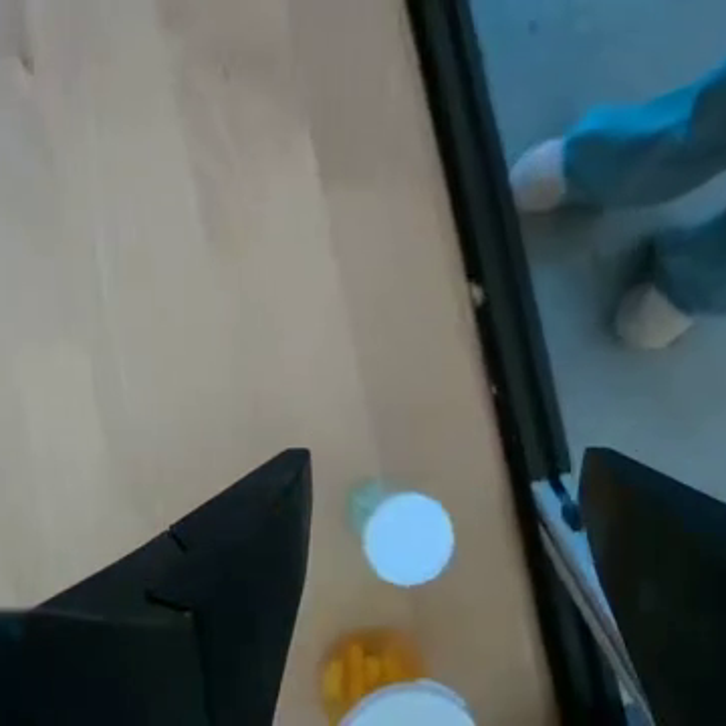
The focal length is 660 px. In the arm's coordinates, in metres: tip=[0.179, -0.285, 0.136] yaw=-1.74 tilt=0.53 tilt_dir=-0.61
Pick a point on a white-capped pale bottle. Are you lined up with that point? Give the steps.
White-capped pale bottle: at (408, 539)
Where the gripper would land: (319, 468)
Error right in the picture ≈ 0.016 m
Error up in the picture ≈ -0.019 m
Picture right, in the arm's axes = (cos(yaw), sin(yaw)) = (cos(-1.74), sin(-1.74)) = (-0.168, -0.986)
Picture up, in the arm's axes = (-sin(yaw), cos(yaw)) = (0.986, -0.168)
Move = error right × picture right + error up × picture up = 0.016 × (-0.168, -0.986) + (-0.019) × (0.986, -0.168) = (-0.021, -0.013) m
New position = tip + move = (0.179, -0.285) + (-0.021, -0.013) = (0.158, -0.298) m
Length of the move = √((-0.021)² + (-0.013)²) = 0.025 m
Lined up (within 0.02 m)? 0.025 ≥ 0.02, so no
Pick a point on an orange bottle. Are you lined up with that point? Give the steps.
Orange bottle: at (376, 666)
Where the gripper would land: (319, 468)
Error right in the picture ≈ 0.019 m
Error up in the picture ≈ -0.070 m
Picture right, in the arm's axes = (cos(yaw), sin(yaw)) = (cos(-1.74), sin(-1.74)) = (-0.168, -0.986)
Picture up, in the arm's axes = (-sin(yaw), cos(yaw)) = (0.986, -0.168)
Move = error right × picture right + error up × picture up = 0.019 × (-0.168, -0.986) + (-0.070) × (0.986, -0.168) = (-0.072, -0.007) m
New position = tip + move = (0.179, -0.285) + (-0.072, -0.007) = (0.107, -0.292) m
Length of the move = √((-0.072)² + (-0.007)²) = 0.072 m
Lined up (within 0.02 m)? 0.072 ≥ 0.02, so no
